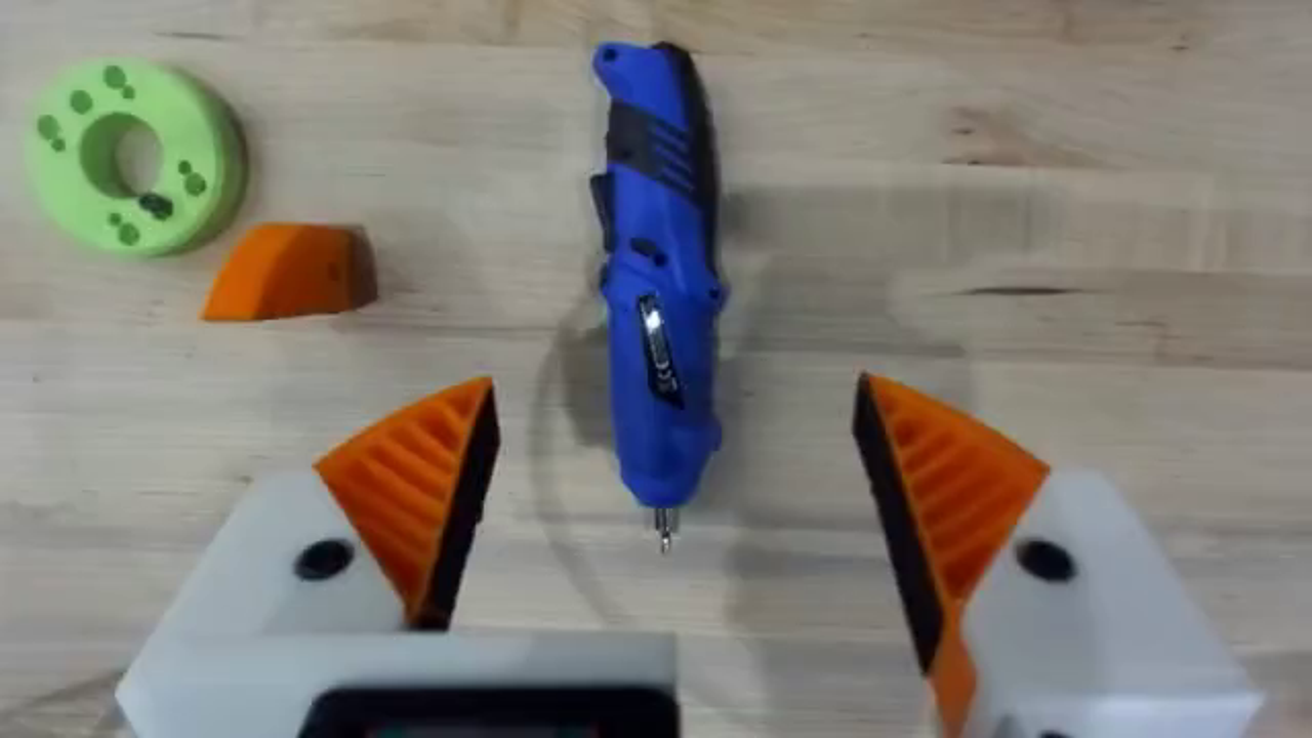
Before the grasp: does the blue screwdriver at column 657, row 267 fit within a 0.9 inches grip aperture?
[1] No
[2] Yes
[1] No
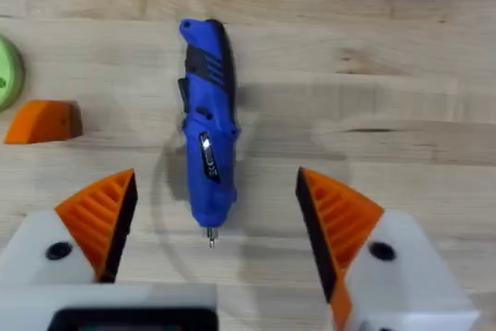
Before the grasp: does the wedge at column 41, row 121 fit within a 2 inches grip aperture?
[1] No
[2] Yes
[2] Yes
